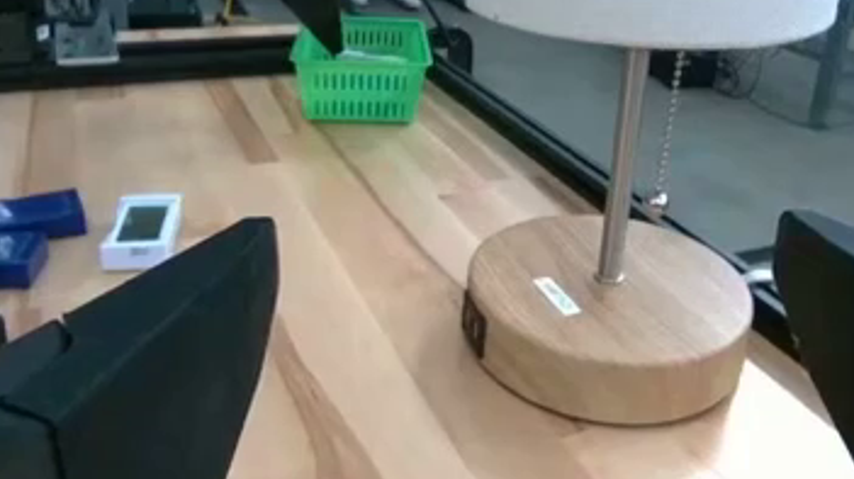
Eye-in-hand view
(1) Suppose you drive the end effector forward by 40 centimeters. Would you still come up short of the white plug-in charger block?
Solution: no
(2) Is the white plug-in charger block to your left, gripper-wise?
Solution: yes
